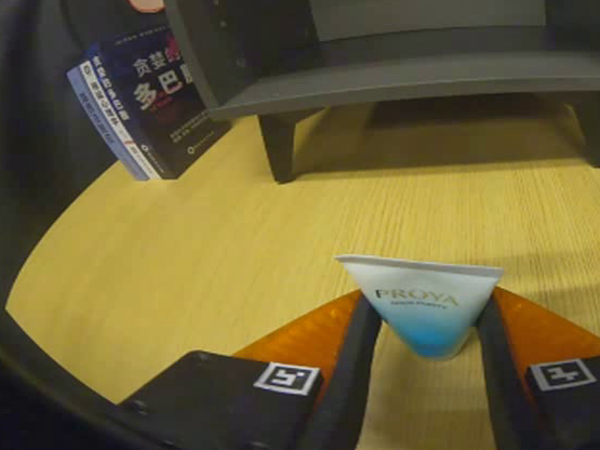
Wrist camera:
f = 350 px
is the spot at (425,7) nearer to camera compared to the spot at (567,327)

nope

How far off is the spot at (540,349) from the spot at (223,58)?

260 millimetres

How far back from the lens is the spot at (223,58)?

226 millimetres

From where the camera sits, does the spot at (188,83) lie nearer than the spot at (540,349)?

nope

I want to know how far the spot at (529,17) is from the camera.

229 millimetres

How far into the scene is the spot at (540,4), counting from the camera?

214 millimetres

